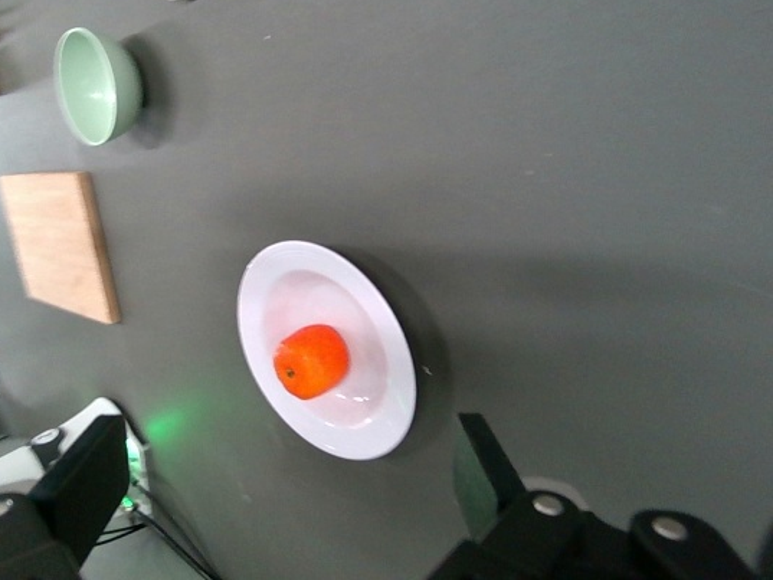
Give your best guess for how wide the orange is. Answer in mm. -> 69
